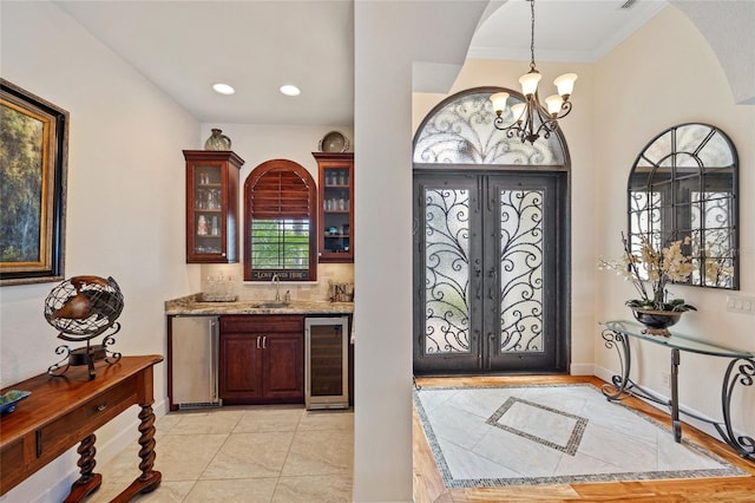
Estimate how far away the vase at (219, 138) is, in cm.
351.4
